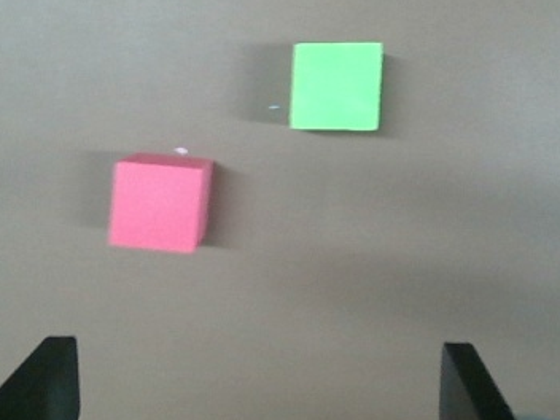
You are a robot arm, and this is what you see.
To slip past the red block located at (161, 190) without contact, should the gripper travel along the left or right part of the frame? Answer in JSON. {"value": "right"}
Which side of the red block located at (161, 190) needs a block so the green block located at (338, 77) can't slide sideways into it, right or left, from the camera's view? Answer in JSON. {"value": "right"}
